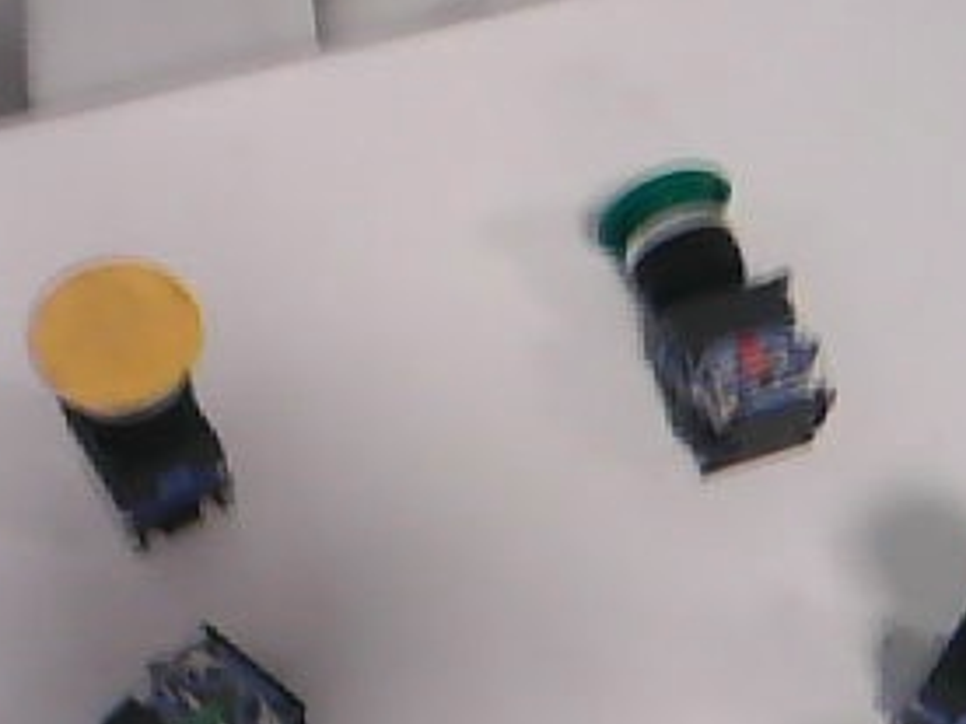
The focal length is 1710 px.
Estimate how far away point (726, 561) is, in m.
0.45
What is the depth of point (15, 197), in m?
0.49
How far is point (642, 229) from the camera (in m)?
0.46
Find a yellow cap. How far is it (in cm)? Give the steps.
Location: (120, 320)
Edge pixels: (29, 337), (201, 337)
Apparent span = 201 - 29 = 172 px
Real span ≈ 3.7 cm
Distance = focal length · real span / apparent span = 1710 · 3.7 / 172 = 36.8 cm
